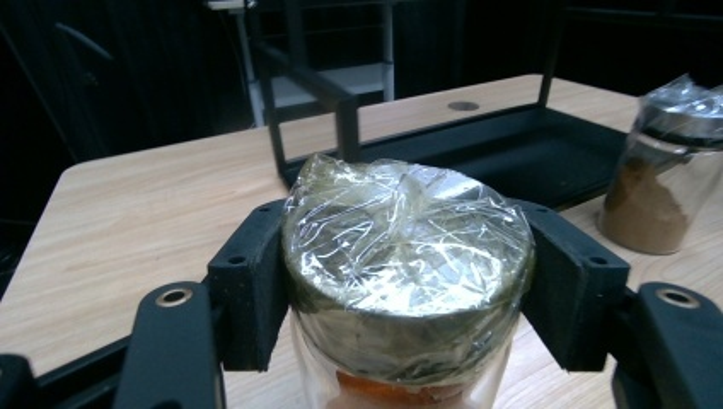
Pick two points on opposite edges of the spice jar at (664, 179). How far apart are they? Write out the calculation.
Physical span ≈ 10.8 cm
Opposite edges: (639, 251), (699, 86)
Span in the image = √((699 - 639)² + (251 - 86)²) = 176 px
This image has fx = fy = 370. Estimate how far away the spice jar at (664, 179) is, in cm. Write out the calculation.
Depth = focal length · physical span / span in the image = 370 · 10.8 / 176 = 22.7 cm
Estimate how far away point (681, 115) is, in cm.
20.7
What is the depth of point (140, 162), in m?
0.41
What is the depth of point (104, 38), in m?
1.59
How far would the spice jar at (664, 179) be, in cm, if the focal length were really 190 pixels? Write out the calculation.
Depth = focal length · physical span / span in the image = 190 · 10.8 / 176 = 11.7 cm
